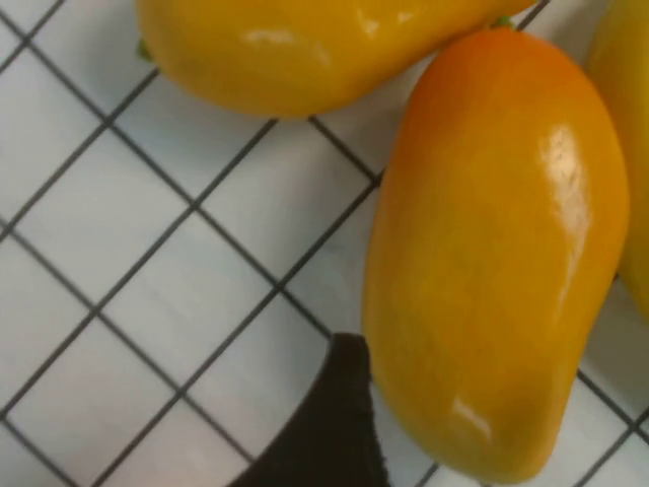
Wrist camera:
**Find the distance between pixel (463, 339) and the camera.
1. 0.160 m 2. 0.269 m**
1. 0.160 m

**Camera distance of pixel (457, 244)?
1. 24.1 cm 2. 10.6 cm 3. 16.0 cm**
3. 16.0 cm

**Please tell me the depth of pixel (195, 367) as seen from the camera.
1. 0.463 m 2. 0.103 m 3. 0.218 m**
3. 0.218 m

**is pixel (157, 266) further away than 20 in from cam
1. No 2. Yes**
1. No

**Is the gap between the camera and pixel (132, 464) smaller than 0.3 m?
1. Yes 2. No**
1. Yes

